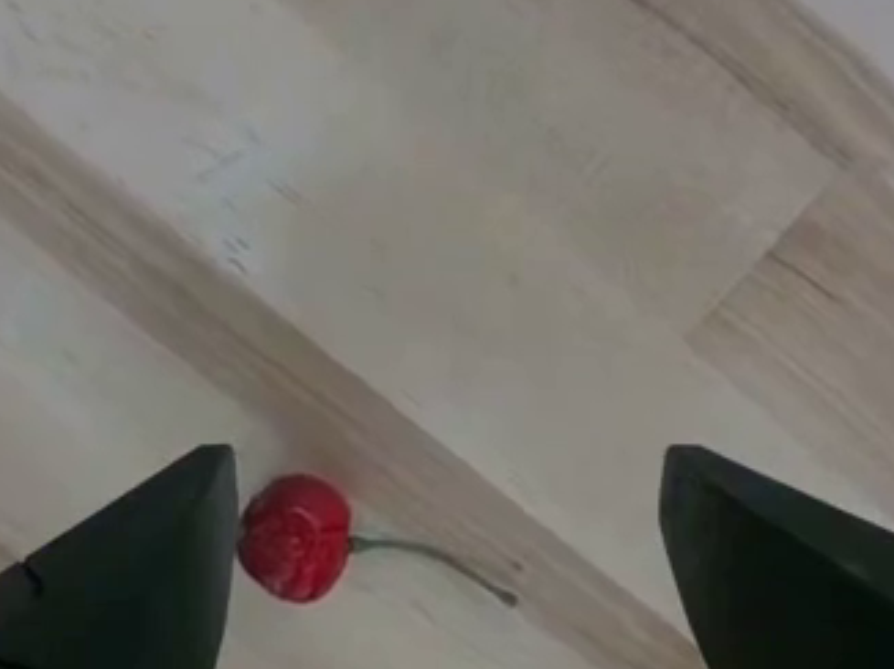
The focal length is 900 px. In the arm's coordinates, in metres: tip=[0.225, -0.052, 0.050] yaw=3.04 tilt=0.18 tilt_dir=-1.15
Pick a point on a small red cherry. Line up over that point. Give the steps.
Small red cherry: pixel (297, 538)
Going straight down, the gripper lands at: (476, 365)
Gap right in the picture ≈ -0.030 m
Gap up in the picture ≈ -0.028 m
Picture right, in the arm's axes = (cos(yaw), sin(yaw)) = (cos(3.04), sin(3.04)) = (-0.995, 0.101)
Picture up, in the arm's axes = (-sin(yaw), cos(yaw)) = (-0.101, -0.995)
Move = gap right * picture right + gap up * picture up = -0.030 * (-0.995, 0.101) + (-0.028) * (-0.101, -0.995) = (0.033, 0.025) m
Goal = tip + move = (0.225, -0.052) + (0.033, 0.025) = (0.258, -0.027) m
Distance to move = sqrt(0.033^2 + 0.025^2) = 0.041 m
Lined up to begin with (within 0.02 m)? 0.041 >= 0.02, so no
